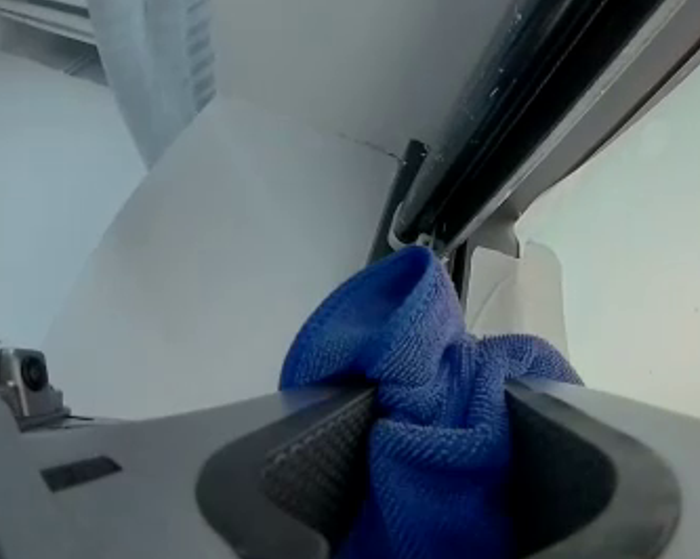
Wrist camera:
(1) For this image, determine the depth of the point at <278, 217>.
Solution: 32.7 cm
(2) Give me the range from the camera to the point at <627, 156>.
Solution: 13.7 cm
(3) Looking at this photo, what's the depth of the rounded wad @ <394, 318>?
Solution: 10.0 cm
